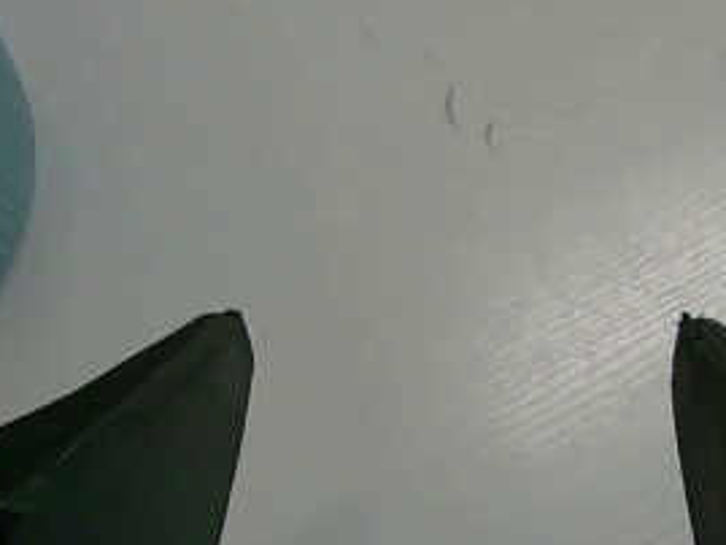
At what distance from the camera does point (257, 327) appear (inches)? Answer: 13.8 in, roughly.
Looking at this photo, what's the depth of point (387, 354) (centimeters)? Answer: Point (387, 354) sits about 35.0 cm away.
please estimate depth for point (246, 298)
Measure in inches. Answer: Roughly 13.9 in.
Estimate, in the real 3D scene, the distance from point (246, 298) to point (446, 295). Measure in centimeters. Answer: That's roughly 6.5 cm.
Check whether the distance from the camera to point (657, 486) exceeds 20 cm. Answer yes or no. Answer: yes
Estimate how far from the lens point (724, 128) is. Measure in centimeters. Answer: Looks like 36.9 cm.
